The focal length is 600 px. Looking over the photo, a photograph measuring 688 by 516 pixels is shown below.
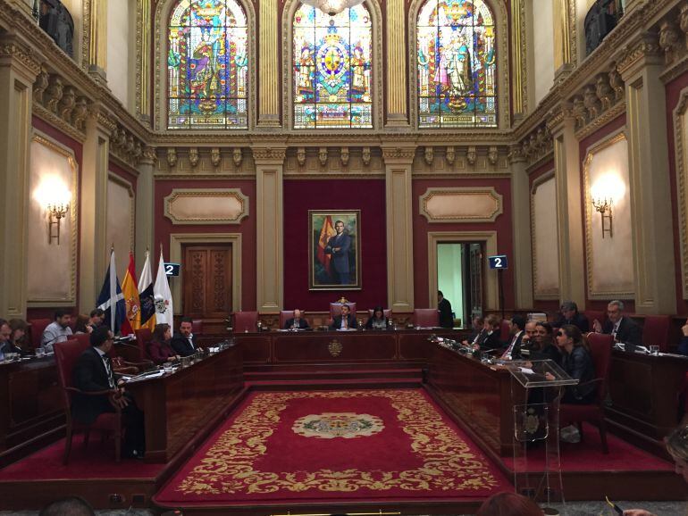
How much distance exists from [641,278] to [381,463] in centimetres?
439

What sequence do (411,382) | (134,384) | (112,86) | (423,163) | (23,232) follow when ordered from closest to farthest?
(134,384)
(23,232)
(411,382)
(112,86)
(423,163)

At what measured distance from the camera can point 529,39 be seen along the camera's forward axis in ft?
40.4

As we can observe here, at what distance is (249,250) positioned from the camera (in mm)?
12734

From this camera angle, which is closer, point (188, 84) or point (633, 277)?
point (633, 277)

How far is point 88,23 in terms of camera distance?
32.2ft

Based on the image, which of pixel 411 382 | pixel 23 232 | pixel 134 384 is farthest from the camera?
pixel 411 382

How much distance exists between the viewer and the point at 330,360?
32.4 ft

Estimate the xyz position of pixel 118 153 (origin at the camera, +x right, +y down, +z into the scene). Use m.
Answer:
(-4.21, -1.94, 11.14)

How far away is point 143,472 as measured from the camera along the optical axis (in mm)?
4555

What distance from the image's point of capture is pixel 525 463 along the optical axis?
404 cm

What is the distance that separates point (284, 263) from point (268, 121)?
10.0 feet

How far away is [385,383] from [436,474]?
439 centimetres

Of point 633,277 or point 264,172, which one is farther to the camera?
point 264,172

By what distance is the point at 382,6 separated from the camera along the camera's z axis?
13.1 m

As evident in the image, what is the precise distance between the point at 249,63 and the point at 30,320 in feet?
24.7

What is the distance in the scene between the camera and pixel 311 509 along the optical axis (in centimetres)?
396

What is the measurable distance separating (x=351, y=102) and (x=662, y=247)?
7.79 metres

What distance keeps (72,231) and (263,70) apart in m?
5.76

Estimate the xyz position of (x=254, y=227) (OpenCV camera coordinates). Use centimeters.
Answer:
(-192, -66, 1278)

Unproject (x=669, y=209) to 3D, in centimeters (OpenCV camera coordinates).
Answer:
(393, -59, 720)

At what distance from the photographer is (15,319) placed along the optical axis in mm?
6914

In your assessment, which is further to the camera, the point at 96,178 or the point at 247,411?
the point at 96,178
